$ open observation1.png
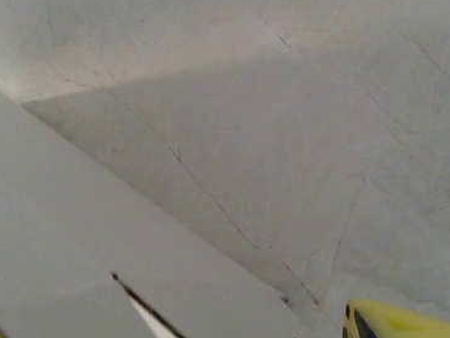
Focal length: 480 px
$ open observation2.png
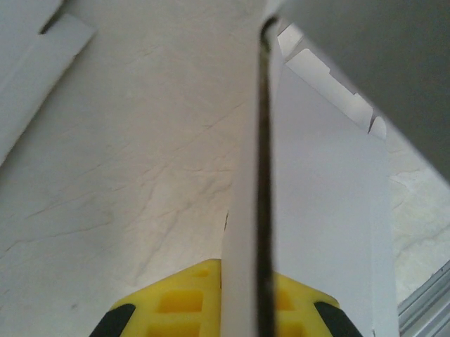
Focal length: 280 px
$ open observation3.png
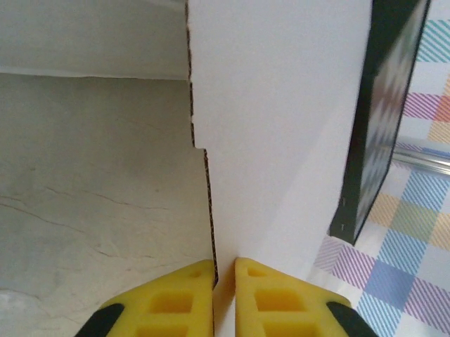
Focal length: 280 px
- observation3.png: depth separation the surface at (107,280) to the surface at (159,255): 2.3 centimetres
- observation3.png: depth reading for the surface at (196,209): 15.8 centimetres
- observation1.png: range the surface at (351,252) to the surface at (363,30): 10.6 centimetres
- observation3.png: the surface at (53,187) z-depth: 9.1 centimetres
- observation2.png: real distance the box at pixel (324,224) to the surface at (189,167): 13.7 centimetres
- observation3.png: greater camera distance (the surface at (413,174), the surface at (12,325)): the surface at (413,174)
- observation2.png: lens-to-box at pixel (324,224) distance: 25.8 centimetres
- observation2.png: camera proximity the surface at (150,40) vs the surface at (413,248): the surface at (150,40)
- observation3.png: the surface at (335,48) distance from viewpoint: 18.8 centimetres
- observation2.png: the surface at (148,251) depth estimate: 21.6 centimetres
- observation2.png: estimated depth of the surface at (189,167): 23.4 centimetres
